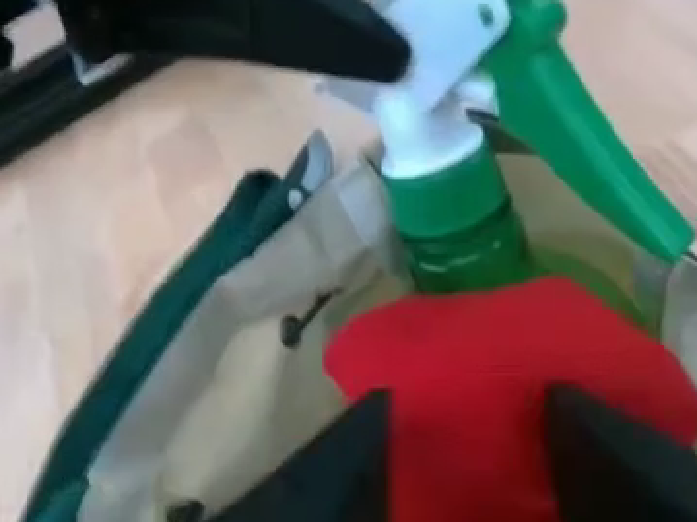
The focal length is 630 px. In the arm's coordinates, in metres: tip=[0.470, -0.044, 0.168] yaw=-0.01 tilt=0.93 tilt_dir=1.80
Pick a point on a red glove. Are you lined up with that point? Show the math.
Red glove: pixel (507, 361)
Going straight down, the gripper lands at: (463, 406)
Error right in the image ~ 0.008 m
Error up in the image ~ 0.006 m
Image right, in the arm's axes = (cos(yaw), sin(yaw)) = (cos(-0.01), sin(-0.01)) = (1.000, -0.010)
Image up, in the arm's axes = (-sin(yaw), cos(yaw)) = (0.010, 1.000)
Move = error right * image right + error up * image up = 0.008 * (1.000, -0.010) + 0.006 * (0.010, 1.000) = (0.008, 0.006) m
New position = tip + move = (0.470, -0.044) + (0.008, 0.006) = (0.478, -0.038) m
Length of the move = sqrt(0.008**2 + 0.006**2) = 0.010 m
Lined up (within 0.02 m)? 0.010 < 0.02, so yes
